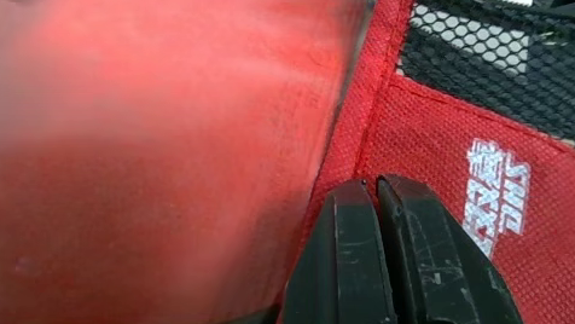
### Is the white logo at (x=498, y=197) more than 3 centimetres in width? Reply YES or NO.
NO

